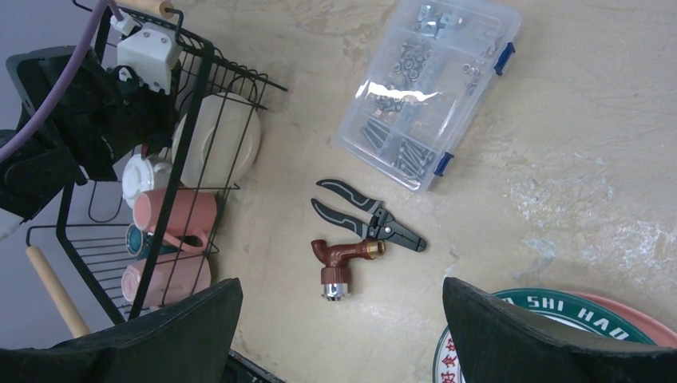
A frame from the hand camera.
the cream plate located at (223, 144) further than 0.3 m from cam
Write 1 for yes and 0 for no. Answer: 1
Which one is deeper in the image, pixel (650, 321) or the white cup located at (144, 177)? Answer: The white cup located at (144, 177).
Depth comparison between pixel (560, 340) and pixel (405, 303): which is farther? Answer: Pixel (405, 303).
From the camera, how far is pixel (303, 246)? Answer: 0.511 m.
